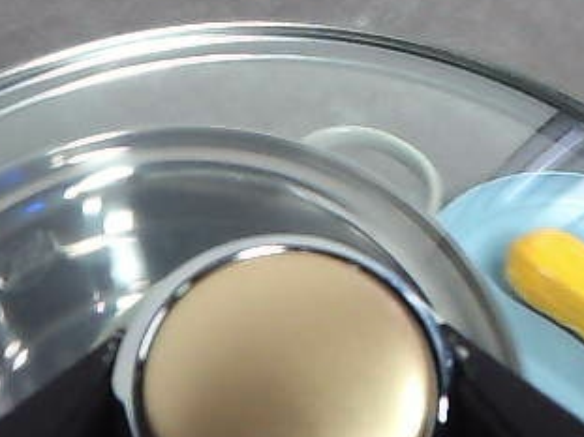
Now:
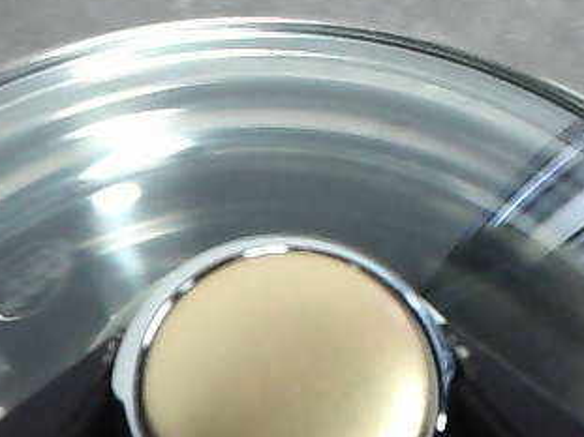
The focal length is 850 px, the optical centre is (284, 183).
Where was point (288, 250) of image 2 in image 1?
moved
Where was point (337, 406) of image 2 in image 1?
moved
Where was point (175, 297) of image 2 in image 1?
moved
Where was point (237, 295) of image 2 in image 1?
moved
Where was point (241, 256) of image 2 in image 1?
moved
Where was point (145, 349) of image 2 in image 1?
moved
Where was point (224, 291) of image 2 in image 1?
moved
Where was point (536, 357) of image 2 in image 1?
hidden
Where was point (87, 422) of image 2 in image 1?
on the gripper
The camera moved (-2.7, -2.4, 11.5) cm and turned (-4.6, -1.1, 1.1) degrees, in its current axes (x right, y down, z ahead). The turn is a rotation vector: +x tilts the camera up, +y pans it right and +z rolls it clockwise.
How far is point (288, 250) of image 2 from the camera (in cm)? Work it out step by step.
In image 1: it moved, so can't triangulate
Depth by eye ≈ 10.9 cm
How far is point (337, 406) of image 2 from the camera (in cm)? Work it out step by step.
In image 1: it moved, so can't triangulate
Depth by eye ≈ 9.7 cm
